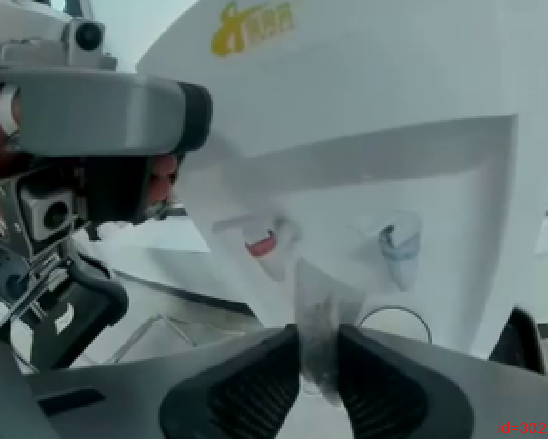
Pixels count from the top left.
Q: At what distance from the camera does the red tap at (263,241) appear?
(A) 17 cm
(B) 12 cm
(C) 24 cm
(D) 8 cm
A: A
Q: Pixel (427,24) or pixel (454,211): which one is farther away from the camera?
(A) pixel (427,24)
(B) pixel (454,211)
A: B
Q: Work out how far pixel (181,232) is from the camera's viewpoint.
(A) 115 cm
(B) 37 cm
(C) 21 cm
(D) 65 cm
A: A
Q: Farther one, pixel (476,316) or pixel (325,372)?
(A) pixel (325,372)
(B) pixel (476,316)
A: B
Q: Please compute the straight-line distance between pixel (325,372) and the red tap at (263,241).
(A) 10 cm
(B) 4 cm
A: A
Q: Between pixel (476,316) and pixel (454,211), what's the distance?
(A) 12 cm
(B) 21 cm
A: A
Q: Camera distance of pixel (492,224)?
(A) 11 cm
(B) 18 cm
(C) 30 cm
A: A
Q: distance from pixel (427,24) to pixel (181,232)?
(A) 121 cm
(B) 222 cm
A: A
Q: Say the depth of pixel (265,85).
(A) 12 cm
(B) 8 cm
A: A
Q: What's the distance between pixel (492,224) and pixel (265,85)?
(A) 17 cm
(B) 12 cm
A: A
